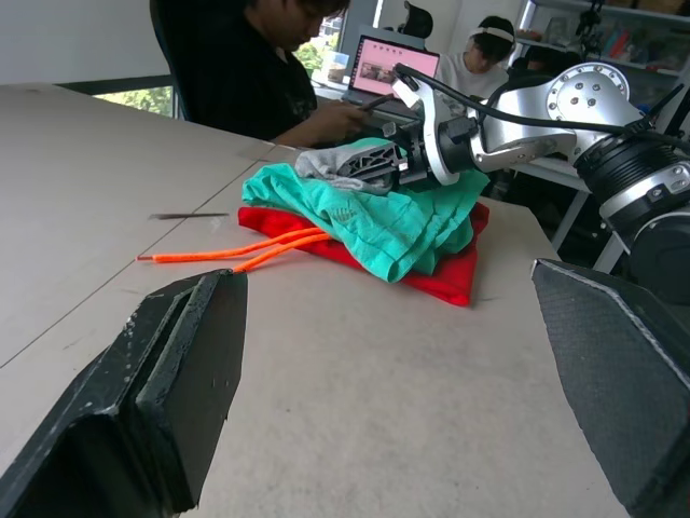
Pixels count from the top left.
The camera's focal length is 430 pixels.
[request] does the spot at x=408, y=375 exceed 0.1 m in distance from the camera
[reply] Yes.
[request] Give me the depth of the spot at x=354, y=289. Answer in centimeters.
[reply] Approximately 33.9 cm.
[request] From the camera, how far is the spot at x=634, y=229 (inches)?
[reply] Approximately 12.4 in.
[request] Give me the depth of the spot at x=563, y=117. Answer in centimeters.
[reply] Looks like 32.2 cm.
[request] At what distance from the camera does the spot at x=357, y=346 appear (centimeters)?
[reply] 27.6 cm.
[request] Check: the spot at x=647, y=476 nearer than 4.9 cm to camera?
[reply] No.
